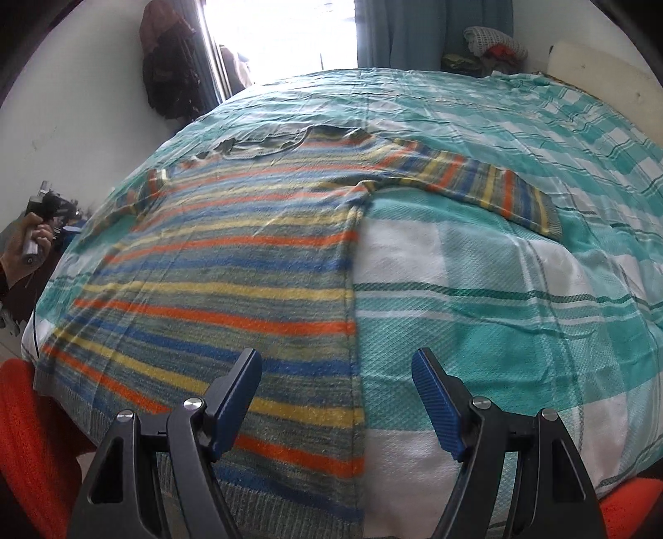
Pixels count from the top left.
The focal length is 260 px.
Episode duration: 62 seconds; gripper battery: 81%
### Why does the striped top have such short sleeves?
The striped top actually has long sleeves, not short ones.

### At what distance from the camera does the bed @ (517, 290) appear? In cm, please. Format: JSON
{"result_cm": 16.6}

### How far away from the viewer does the striped sweater @ (216, 265) sit? In cm, please. Format: JSON
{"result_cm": 20.6}

### Of pixel (296, 83) and pixel (468, 413), which has the smaller depth? Format: JSON
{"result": "pixel (468, 413)"}

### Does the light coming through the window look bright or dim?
Bright

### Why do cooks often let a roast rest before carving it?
Resting lets the juices settle back through the meat, so less runs out when it is cut.

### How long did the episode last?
The episode lasted 62 seconds.

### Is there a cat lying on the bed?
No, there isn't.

### Which one is more in the foreground, pixel (278, 215) or pixel (204, 303)? Format: JSON
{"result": "pixel (204, 303)"}

